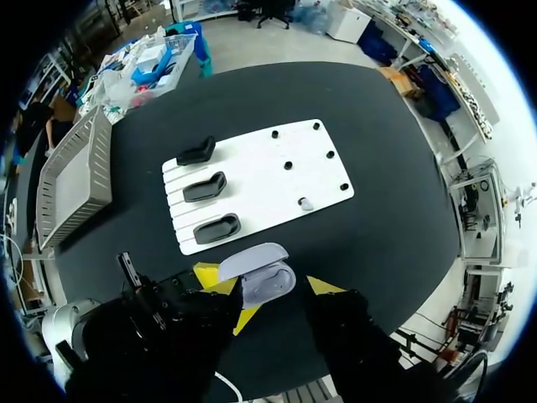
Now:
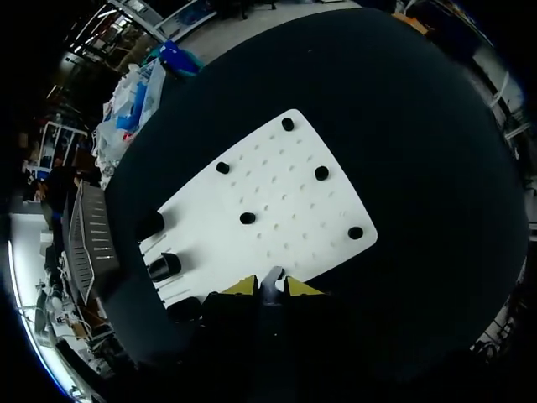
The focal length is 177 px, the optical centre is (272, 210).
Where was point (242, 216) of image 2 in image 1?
[287, 162]
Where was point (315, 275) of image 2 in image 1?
[321, 207]
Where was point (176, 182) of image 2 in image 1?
[226, 133]
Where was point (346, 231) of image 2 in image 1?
[339, 186]
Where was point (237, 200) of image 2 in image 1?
[279, 155]
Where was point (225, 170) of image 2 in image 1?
[275, 136]
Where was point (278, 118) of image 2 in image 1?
[311, 121]
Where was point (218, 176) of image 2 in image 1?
[268, 138]
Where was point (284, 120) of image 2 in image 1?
[315, 123]
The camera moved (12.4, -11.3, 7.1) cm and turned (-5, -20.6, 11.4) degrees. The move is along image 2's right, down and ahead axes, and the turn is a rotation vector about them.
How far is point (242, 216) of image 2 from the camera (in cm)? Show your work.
Match in image 1: (287, 162)
Lens distortion: small
With the camera's turn undone = (287, 162) rotated by (5, 20.6, -11.4) degrees = (344, 130)
Parallax in x = 344 − 242 = 102 px
Pixels from centre = 344 − 272 = 72 px
Depth = (focal length × move right − pixels from centre × move ahead) / parallax = (177 × 12.4 − 72 × 7.1) / 102 = (2194.8 − 511.2) / 102 = 1683.6 / 102 = 16.5 cm
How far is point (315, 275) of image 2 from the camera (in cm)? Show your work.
Match in image 1: (321, 207)
Lens distortion: small
With the camera's turn undone = (321, 207) rotated by (5, 20.6, -11.4) degrees = (398, 171)
Parallax in y = 171 − 275 = -104 px
Pixels from centre = 171 − 210 = -39 px
Depth = (focal length × move down − pixels from centre × move ahead) / parallax = (177 × (-11.3) − (-39) × 7.1) / (-104) = (-2000.1 − (-276.9)) / (-104) = -1723.2 / (-104) = 16.6 cm
